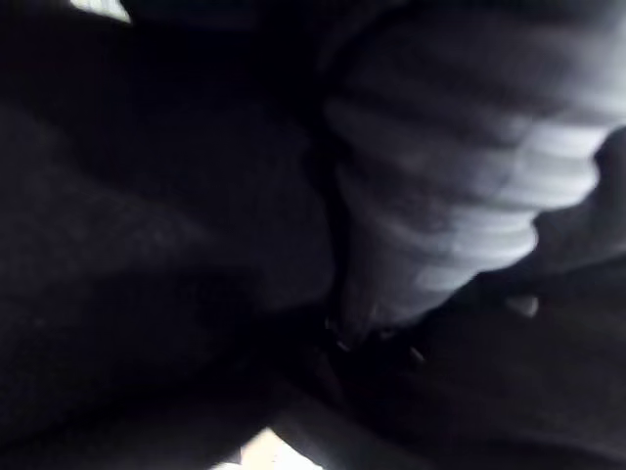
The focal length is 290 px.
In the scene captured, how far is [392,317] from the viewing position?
0.232ft

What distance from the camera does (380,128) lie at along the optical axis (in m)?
0.05

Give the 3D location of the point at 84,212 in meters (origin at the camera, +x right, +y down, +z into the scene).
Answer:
(-0.056, -0.007, 0.071)

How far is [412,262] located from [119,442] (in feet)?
0.21

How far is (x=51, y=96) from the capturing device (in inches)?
2.38

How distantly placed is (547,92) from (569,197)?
2.4cm

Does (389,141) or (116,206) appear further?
(116,206)

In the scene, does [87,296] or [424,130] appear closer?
[424,130]

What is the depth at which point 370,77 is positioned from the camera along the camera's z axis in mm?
51

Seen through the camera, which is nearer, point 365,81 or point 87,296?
point 365,81

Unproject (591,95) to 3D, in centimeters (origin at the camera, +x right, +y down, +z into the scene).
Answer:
(5.5, -3.0, 6.0)

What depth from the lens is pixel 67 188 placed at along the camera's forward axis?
0.07 meters

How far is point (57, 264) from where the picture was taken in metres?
0.07

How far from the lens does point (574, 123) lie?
6.1cm

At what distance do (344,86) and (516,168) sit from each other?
0.107ft

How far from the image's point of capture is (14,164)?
60 mm

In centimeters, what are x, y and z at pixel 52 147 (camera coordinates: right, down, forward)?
(-5.8, -2.1, 6.3)

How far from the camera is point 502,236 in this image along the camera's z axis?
0.06m

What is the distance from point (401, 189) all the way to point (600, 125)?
1.95 inches

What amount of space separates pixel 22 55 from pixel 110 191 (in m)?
0.03
